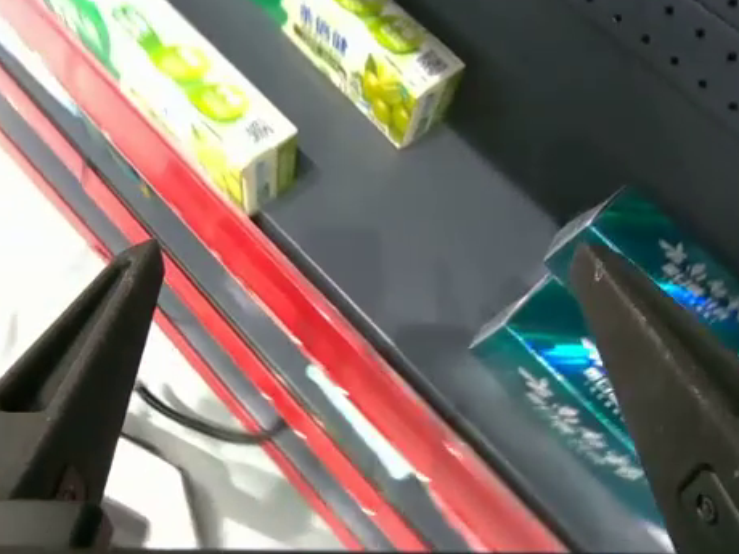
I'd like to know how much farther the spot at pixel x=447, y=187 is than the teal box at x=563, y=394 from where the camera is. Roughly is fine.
Approximately 80 millimetres

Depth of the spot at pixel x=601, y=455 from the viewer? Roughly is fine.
Approximately 258 millimetres

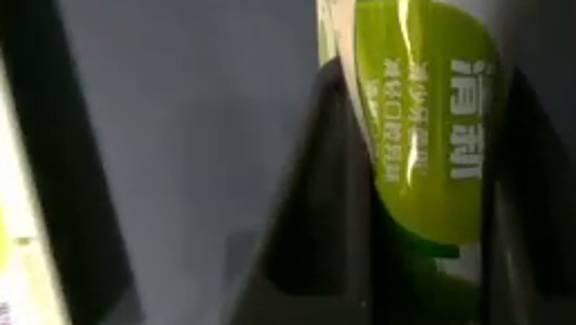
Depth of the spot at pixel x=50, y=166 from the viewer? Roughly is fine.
Approximately 226 millimetres

